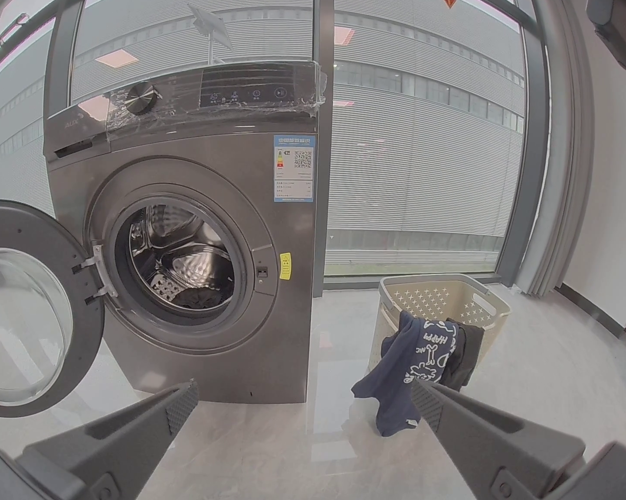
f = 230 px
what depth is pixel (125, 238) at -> 0.417 m
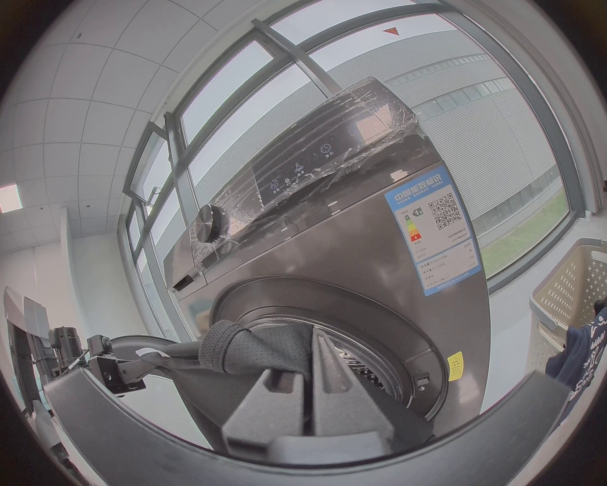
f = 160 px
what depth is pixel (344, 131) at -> 0.139 m
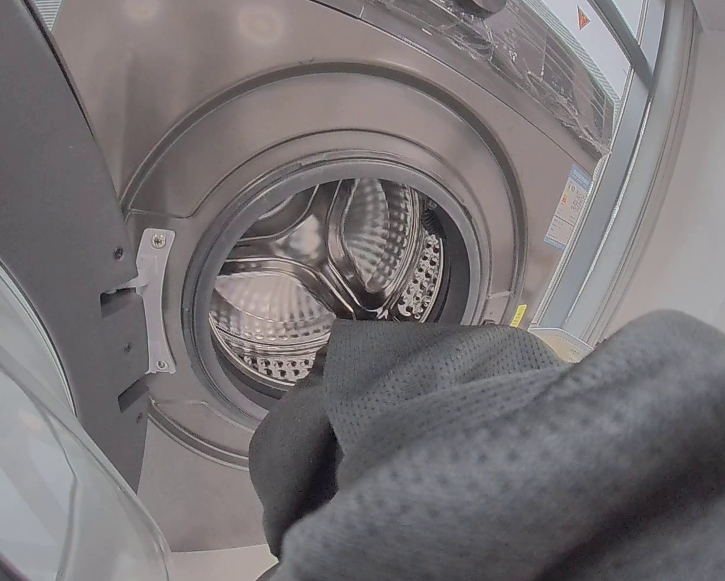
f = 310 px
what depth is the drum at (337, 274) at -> 0.600 m
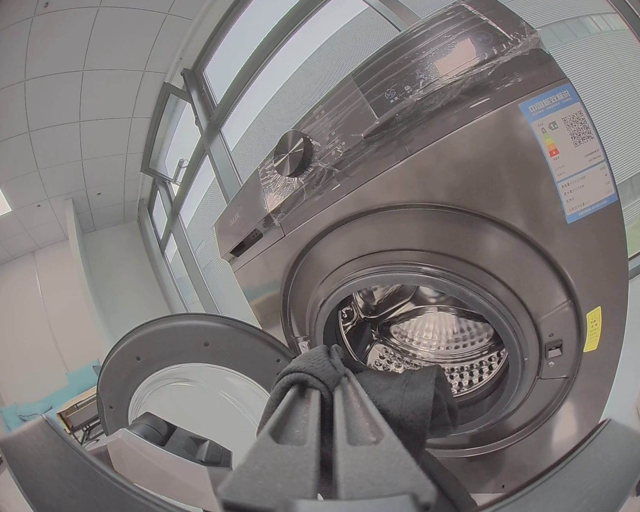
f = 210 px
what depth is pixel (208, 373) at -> 0.294 m
